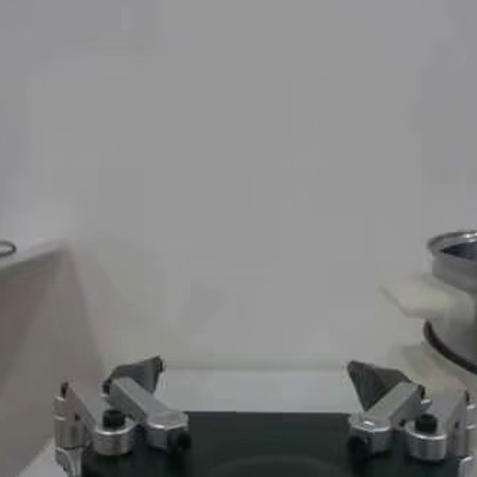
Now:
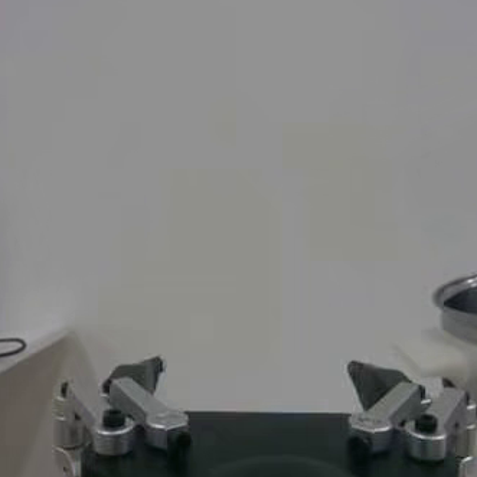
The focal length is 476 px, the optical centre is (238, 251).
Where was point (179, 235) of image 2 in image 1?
[182, 160]
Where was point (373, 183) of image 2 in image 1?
[387, 129]
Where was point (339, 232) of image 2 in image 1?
[344, 176]
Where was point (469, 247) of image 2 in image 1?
[474, 206]
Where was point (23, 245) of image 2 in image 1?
[23, 152]
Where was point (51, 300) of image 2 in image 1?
[47, 211]
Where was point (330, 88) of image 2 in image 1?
[357, 22]
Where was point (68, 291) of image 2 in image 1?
[65, 204]
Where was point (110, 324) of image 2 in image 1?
[103, 242]
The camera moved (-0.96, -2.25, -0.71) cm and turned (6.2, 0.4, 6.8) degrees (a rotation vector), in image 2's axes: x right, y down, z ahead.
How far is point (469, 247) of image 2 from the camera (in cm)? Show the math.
Match in image 1: (474, 206)
Lens distortion: small
Without the rotation = (474, 206) rotated by (-6.2, -0.4, -6.8) degrees = (464, 230)
Shift in y = 230 - 247 = -17 px
Pixels from centre = 230 - 251 = -21 px
Depth = (focal length * move down - pixels from centre * move ahead) / shift = (476 * (-2.25) - (-21) * (-0.71)) / (-17) = (-1071 - 14.91) / (-17) = -1085.91 / (-17) = 63.9 cm
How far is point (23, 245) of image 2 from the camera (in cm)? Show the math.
Match in image 1: (23, 152)
Lens distortion: small
Without the rotation = (23, 152) rotated by (-6.2, -0.4, -6.8) degrees = (15, 230)
Shift in y = 230 - 245 = -15 px
Pixels from centre = 230 - 251 = -21 px
Depth = (focal length * move down - pixels from centre * move ahead) / shift = (476 * (-2.25) - (-21) * (-0.71)) / (-15) = (-1071 - 14.91) / (-15) = -1085.91 / (-15) = 72.4 cm
